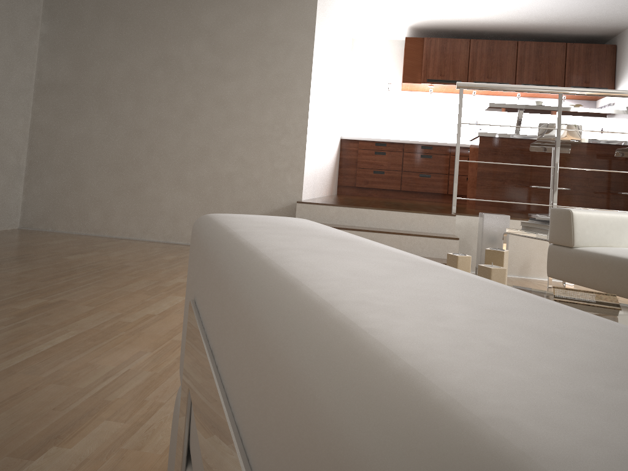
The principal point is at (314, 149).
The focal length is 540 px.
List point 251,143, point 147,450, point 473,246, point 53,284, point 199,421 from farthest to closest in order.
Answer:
point 251,143 > point 473,246 > point 53,284 > point 147,450 > point 199,421

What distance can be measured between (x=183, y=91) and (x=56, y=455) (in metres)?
3.69

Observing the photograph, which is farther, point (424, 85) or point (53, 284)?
point (424, 85)

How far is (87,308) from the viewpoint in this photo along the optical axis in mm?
2313

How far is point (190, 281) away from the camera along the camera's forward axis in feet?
1.94

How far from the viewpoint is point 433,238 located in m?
3.76

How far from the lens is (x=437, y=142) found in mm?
7171

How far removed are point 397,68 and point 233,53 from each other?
3.94 meters

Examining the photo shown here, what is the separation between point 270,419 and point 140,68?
15.7 feet

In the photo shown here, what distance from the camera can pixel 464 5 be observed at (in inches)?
249

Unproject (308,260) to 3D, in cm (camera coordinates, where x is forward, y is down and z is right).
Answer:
(33, 7, 0)

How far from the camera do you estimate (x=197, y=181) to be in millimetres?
4539

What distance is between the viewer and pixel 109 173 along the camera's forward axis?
465 centimetres

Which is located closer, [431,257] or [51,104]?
[431,257]

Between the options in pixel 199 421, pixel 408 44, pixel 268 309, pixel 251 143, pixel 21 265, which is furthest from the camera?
pixel 408 44

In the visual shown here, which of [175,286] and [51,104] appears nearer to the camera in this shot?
[175,286]

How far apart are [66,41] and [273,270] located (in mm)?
5097

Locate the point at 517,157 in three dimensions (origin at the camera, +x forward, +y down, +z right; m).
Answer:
(5.42, 0.08, 2.06)

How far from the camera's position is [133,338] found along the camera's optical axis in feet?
6.43

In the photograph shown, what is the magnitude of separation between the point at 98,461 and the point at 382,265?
44.1 inches

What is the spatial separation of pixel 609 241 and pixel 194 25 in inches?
138

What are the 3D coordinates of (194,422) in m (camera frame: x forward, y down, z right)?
(0.44, 0.22, -0.10)

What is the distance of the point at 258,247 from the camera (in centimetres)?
38
